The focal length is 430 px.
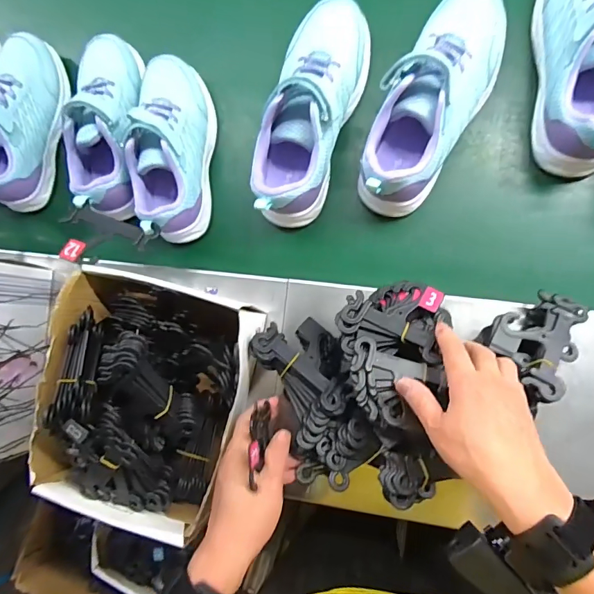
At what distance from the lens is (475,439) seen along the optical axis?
284 mm

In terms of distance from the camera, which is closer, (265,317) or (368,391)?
(368,391)

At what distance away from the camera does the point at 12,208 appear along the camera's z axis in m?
0.55

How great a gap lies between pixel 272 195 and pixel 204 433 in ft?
0.84

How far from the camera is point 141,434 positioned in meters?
0.43

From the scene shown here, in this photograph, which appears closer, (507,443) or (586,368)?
(507,443)

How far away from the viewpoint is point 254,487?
337 mm

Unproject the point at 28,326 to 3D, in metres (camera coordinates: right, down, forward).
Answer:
(-0.294, 0.035, 0.487)

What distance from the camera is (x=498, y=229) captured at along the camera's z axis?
0.50m

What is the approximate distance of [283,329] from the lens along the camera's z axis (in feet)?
1.58

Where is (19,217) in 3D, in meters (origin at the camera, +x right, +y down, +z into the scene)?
(-0.352, -0.098, 0.573)

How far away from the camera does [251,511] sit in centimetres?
33.3

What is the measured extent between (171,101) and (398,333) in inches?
13.99

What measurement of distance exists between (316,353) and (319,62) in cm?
29.7

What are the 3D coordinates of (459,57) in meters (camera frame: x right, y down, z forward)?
(0.158, -0.230, 0.419)

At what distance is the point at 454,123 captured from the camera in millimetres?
428

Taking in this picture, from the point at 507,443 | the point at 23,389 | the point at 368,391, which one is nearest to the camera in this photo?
the point at 507,443

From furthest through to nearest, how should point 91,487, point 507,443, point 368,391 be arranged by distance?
point 91,487, point 368,391, point 507,443

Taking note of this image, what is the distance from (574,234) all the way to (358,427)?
1.117 feet

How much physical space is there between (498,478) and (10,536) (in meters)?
1.14

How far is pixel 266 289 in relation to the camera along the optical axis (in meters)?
0.48

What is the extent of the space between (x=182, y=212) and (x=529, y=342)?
38.4 centimetres
